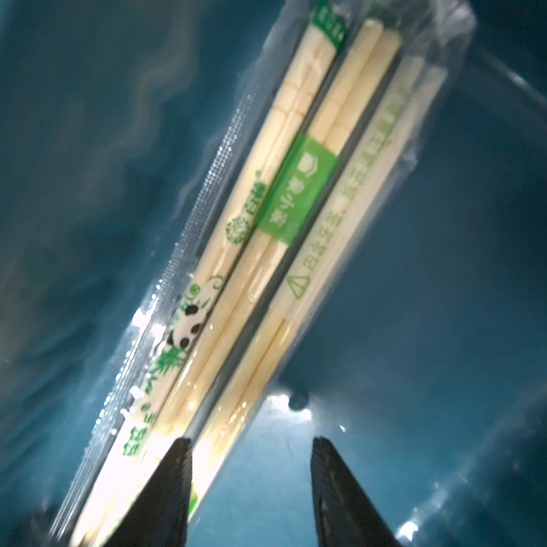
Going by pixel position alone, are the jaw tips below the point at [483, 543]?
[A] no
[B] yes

[A] no

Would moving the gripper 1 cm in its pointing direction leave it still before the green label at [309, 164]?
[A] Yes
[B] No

[A] Yes

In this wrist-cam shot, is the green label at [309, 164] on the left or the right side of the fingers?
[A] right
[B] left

[A] right

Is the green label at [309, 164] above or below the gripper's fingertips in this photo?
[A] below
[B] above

[B] above

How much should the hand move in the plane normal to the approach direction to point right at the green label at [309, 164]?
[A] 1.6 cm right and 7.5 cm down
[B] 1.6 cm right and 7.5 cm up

[B] 1.6 cm right and 7.5 cm up

